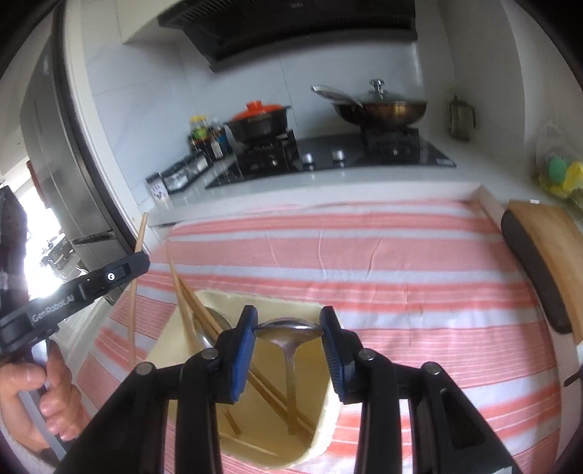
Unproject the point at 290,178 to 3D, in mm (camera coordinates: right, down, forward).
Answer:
(7, -187, 551)

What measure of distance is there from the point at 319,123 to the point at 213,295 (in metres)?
0.923

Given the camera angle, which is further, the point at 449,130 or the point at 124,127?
the point at 449,130

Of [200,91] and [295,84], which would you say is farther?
[200,91]

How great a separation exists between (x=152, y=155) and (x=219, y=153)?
0.330 m

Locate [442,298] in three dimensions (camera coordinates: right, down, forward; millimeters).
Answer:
(217, 66, 255)

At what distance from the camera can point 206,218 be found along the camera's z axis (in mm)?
604

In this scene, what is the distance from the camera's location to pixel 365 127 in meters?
0.567

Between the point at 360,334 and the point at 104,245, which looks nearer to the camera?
the point at 360,334

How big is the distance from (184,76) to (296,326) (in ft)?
4.030

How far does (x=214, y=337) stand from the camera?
0.193 metres

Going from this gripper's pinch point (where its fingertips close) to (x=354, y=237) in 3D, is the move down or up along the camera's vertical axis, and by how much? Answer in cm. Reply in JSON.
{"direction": "up", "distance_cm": 6.4}

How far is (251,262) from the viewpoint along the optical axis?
41.5 centimetres

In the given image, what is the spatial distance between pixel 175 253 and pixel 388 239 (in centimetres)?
48.2

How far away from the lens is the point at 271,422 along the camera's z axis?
0.191 m

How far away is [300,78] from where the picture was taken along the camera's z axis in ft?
2.441

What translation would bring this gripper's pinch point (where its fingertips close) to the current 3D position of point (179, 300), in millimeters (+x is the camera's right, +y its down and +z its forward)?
(-108, 11, 69)

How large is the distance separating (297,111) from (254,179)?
50.6cm

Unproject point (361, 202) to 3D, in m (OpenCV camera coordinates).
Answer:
(0.167, -0.110, 0.477)

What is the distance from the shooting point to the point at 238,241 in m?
0.478

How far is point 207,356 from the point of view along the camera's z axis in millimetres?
77

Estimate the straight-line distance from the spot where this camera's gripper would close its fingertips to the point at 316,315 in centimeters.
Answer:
4.5

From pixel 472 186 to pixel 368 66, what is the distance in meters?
0.679

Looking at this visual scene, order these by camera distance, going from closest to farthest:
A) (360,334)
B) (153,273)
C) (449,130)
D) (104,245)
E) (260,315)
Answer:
1. (260,315)
2. (360,334)
3. (153,273)
4. (449,130)
5. (104,245)

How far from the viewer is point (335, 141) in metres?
0.735

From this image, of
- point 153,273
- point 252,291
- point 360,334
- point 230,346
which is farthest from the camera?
point 153,273

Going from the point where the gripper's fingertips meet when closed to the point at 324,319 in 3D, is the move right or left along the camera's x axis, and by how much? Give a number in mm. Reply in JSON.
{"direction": "right", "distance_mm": 18}
